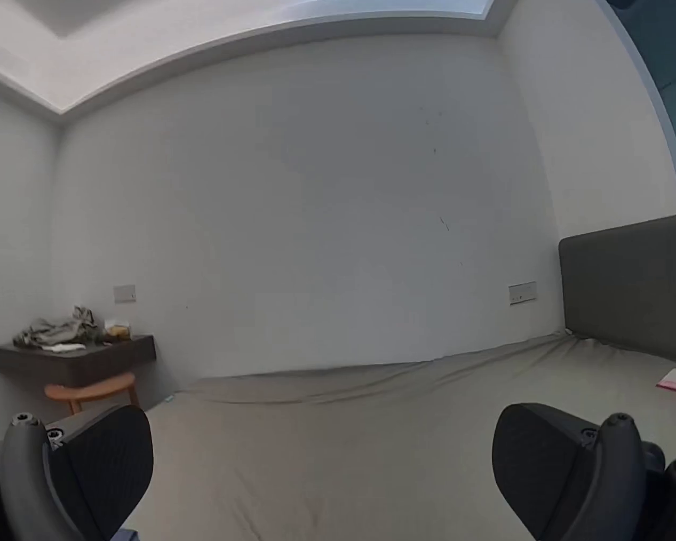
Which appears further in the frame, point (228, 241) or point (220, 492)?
point (228, 241)

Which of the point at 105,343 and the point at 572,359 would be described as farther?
the point at 105,343

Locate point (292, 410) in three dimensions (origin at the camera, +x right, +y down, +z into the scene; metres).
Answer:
(-0.161, 0.508, 1.015)

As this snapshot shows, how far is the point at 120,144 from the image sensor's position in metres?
1.50

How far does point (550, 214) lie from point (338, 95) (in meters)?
1.34

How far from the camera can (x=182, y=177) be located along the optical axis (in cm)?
148.7

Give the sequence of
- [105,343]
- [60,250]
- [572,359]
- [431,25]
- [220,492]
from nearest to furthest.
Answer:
[220,492], [572,359], [105,343], [431,25], [60,250]

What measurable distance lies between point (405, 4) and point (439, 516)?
90.36 inches

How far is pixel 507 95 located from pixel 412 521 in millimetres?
1999

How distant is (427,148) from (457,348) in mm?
1025

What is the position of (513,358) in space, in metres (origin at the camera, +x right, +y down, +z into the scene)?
(0.787, 0.397, 1.186)

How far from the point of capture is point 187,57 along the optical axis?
1368 mm

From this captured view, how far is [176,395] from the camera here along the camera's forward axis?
46.53 inches

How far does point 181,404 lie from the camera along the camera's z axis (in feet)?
3.57

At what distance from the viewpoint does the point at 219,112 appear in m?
1.49

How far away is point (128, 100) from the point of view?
150.8 cm

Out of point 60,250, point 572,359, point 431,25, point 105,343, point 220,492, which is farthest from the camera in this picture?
point 60,250

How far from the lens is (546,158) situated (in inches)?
53.70

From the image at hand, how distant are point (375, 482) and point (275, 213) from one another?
1.24m

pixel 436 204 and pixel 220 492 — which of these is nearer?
pixel 220 492

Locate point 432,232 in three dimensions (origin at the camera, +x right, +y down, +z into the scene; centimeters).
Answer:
(46.3, -18.4, 143.0)

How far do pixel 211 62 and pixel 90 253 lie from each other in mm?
1432

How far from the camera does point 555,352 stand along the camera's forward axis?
1108 mm
